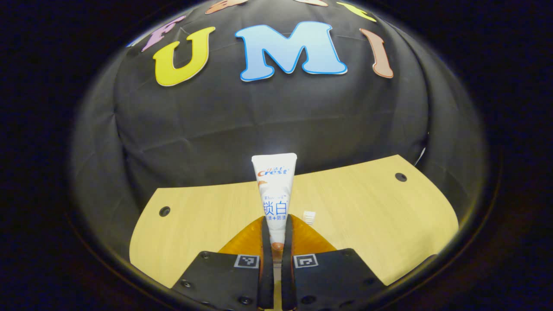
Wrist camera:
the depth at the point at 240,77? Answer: 43.1 cm.
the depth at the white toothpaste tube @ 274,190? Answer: 13.3 cm.
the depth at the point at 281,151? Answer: 58.5 cm.
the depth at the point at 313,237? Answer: 9.3 cm.
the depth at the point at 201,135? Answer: 53.2 cm.
